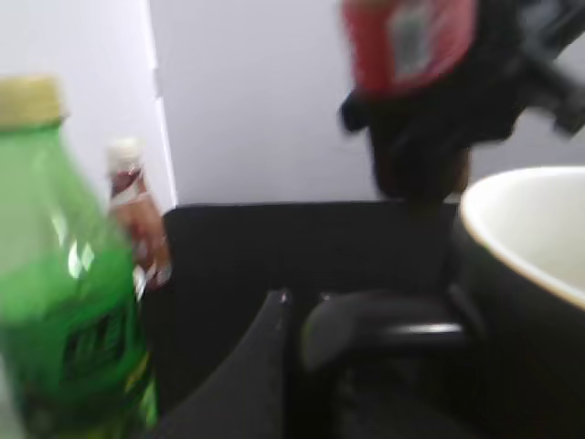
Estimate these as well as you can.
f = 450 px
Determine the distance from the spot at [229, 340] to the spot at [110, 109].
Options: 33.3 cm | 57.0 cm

33.3 cm

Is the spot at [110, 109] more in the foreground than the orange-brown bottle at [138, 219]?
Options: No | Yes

No

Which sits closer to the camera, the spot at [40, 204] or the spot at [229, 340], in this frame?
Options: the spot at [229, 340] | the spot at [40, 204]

the spot at [40, 204]

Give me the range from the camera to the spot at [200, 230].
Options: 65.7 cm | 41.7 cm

65.7 cm

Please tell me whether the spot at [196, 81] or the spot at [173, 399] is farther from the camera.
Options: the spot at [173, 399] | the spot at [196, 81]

the spot at [196, 81]

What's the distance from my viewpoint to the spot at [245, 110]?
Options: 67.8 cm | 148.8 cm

67.8 cm

